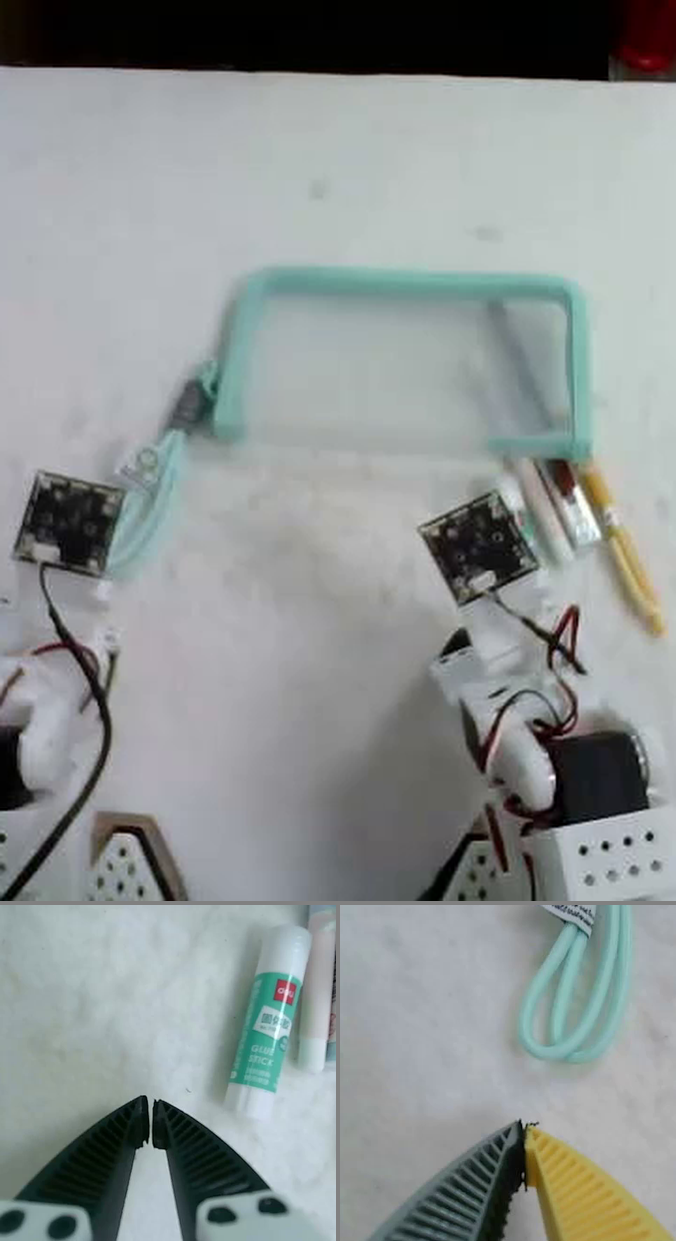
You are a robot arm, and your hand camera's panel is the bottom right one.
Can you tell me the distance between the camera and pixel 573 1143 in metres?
0.143

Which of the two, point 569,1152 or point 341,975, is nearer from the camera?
point 569,1152

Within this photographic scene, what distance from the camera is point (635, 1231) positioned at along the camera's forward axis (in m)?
0.085

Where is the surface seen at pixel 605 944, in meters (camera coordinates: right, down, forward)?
(0.036, -0.049, 0.143)

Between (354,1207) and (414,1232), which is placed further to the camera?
(354,1207)

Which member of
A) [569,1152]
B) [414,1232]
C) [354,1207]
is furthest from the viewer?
[354,1207]

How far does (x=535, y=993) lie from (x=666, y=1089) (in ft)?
0.198

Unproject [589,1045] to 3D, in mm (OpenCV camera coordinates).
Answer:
(31, -10, 145)

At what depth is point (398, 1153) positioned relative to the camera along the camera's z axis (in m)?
0.159

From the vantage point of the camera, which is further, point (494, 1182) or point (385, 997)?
point (385, 997)

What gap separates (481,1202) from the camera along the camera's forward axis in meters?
0.097

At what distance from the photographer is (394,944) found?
0.173m

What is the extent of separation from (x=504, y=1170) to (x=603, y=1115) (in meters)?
0.051

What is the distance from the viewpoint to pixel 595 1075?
14.4 centimetres

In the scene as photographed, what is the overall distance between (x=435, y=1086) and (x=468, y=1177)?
0.204ft

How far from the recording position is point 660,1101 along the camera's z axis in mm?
137

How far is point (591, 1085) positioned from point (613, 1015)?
0.027 meters

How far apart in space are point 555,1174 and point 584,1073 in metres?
0.051

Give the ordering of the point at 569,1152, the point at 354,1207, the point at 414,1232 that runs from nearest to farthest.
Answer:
1. the point at 414,1232
2. the point at 569,1152
3. the point at 354,1207

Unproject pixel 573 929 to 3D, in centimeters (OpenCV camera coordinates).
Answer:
(2.5, -5.4, 14.5)

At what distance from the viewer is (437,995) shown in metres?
0.164

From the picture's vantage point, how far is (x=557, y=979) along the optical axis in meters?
0.152

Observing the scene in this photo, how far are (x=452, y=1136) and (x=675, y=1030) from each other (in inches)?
3.71
